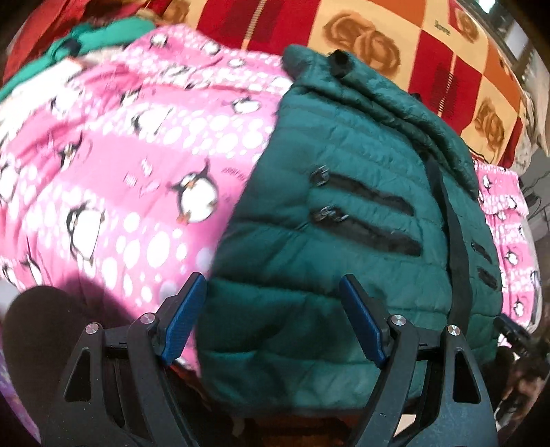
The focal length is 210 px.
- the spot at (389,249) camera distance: 5.9 in
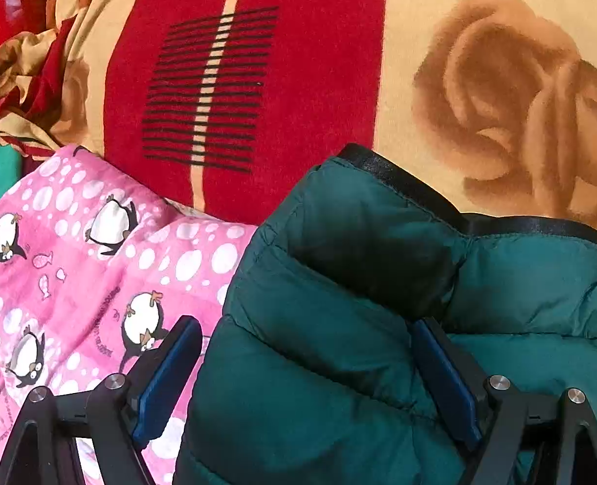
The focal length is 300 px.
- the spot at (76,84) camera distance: 9.8 in
